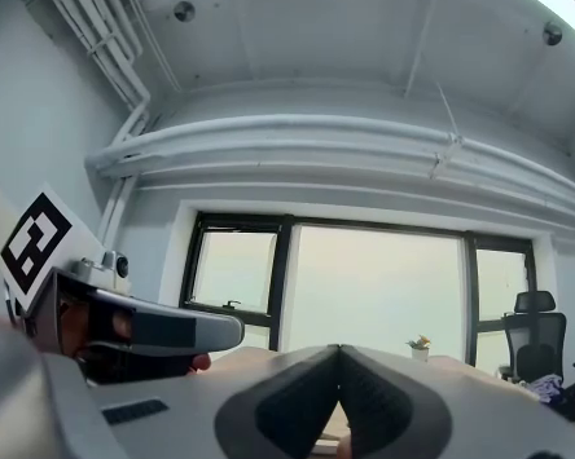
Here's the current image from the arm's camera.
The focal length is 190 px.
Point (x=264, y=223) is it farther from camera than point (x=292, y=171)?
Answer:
yes
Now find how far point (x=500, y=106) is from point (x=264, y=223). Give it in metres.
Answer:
3.0 m
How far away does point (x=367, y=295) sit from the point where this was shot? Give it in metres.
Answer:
1.5 m
